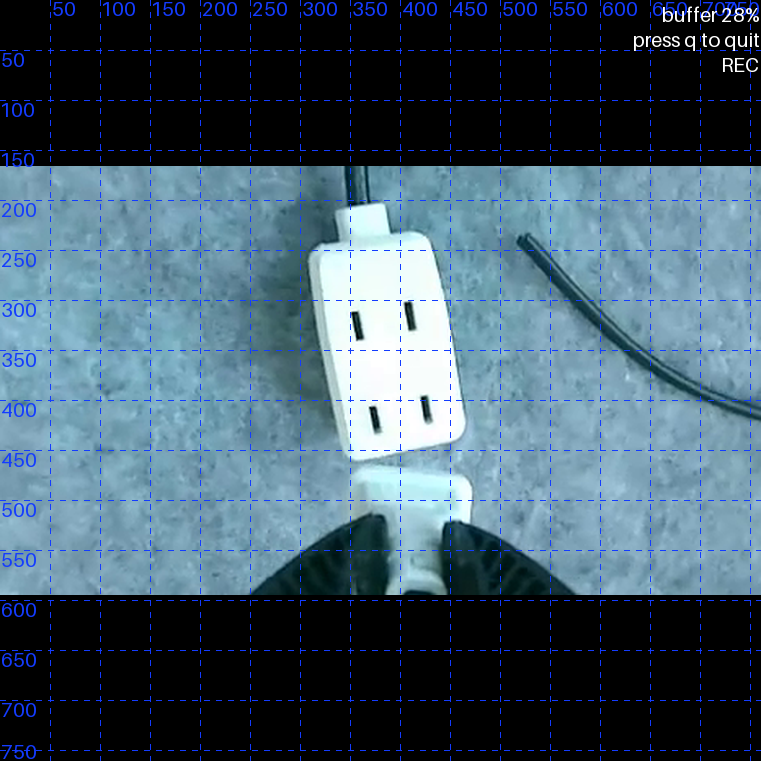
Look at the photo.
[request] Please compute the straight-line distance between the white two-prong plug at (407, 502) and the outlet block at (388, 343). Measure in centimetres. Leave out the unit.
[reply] 4.5
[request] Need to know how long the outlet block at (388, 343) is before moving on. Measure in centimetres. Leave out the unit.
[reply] 5.5
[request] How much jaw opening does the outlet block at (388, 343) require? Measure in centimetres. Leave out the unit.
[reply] 2.9
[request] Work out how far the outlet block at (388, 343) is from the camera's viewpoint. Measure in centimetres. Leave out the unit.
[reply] 16.4
